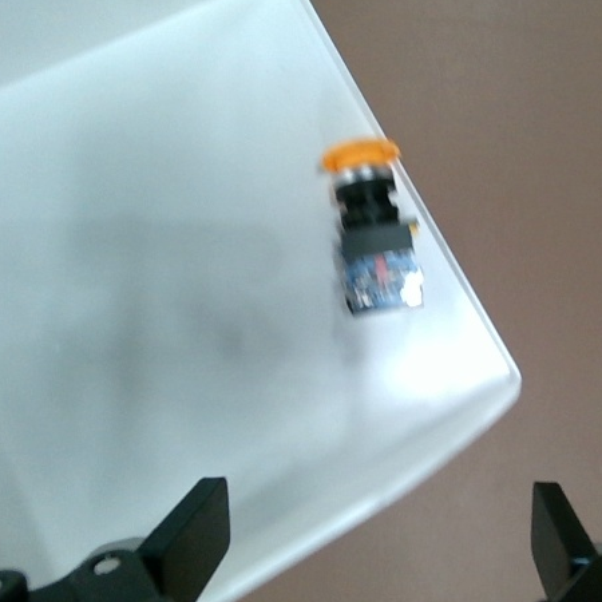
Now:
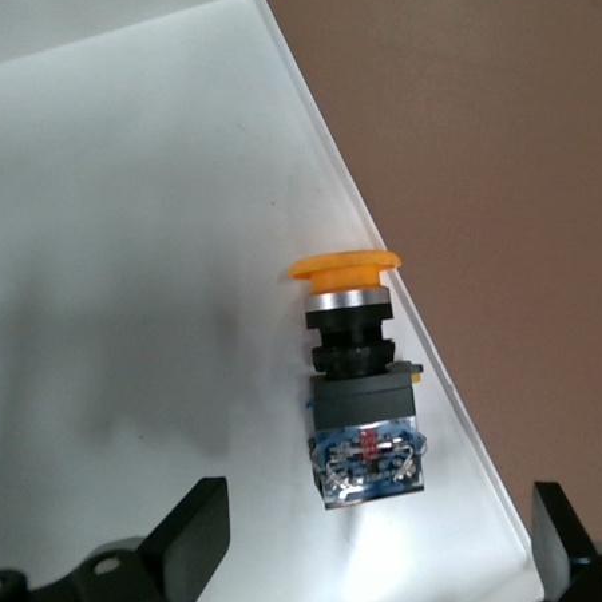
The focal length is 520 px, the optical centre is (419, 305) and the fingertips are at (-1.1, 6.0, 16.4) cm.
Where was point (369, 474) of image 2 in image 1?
[383, 291]
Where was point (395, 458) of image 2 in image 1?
[400, 280]
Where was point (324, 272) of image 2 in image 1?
[345, 156]
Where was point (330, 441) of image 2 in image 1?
[353, 272]
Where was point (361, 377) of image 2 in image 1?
[373, 223]
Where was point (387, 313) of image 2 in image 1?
[391, 186]
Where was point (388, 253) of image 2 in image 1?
[389, 143]
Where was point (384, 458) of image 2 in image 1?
[393, 281]
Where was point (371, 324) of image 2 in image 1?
[379, 192]
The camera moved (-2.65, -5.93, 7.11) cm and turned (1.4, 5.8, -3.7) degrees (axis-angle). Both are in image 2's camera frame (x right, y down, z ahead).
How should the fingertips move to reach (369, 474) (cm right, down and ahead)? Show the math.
Same point in image 1: (383, 291)
Lens distortion: small
Corrected for the turn = (383, 291) rotated by (-1.4, -5.8, 3.7) degrees = (330, 300)
Parallax in y = 300 - 474 = -174 px
Pixels from centre = 300 - 305 = -5 px
Depth = (focal length * move down - pixels from centre * move ahead) / parallax = (520 * (-5.93) - (-5) * 7.11) / (-174) = (-3083.6 - (-35.55)) / (-174) = -3048.05 / (-174) = 17.5 cm
Right of the camera = (x - centre x) * depth / focal length = (369 - 419) * 17.5 / 520 = -1.7 cm
Down from the camera = (y - centre y) * depth / focal length = (474 - 305) * 17.5 / 520 = 5.7 cm
Offset = (right, down, depth) - fingertips = (-1.7, 5.7, 17.5) - (-1.1, 6.0, 16.4) = (-0.6, -0.3, 1.1) cm
Between the fingers? maybe
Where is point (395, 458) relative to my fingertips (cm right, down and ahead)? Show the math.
Same point in image 1: (400, 280)
Lens distortion: small
Corrected for the turn = (400, 280) rotated by (-1.4, -5.8, 3.7) degrees = (348, 290)
Parallax in y = 290 - 458 = -168 px
Pixels from centre = 290 - 305 = -15 px
Depth = (focal length * move down - pixels from centre * move ahead) / parallax = (520 * (-5.93) - (-15) * 7.11) / (-168) = (-3083.6 - (-106.65)) / (-168) = -2976.95 / (-168) = 17.7 cm
Right of the camera = (x - centre x) * depth / focal length = (395 - 419) * 17.7 / 520 = -0.8 cm
Down from the camera = (y - centre y) * depth / focal length = (458 - 305) * 17.7 / 520 = 5.2 cm
Offset = (right, down, depth) - fingertips = (-0.8, 5.2, 17.7) - (-1.1, 6.0, 16.4) = (0.3, -0.8, 1.3) cm
Between the fingers? maybe
